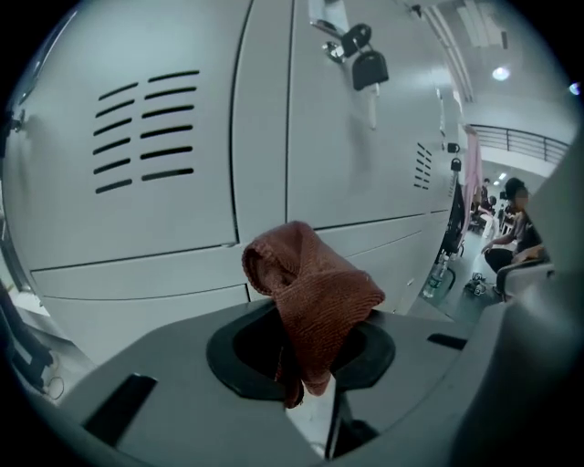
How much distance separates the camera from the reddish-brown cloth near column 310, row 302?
0.072 metres
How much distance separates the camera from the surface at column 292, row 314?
0.073 metres
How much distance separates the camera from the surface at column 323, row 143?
0.067 metres
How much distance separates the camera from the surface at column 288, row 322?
0.073 metres
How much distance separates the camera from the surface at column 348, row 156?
0.076 metres
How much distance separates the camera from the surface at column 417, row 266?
0.232 metres
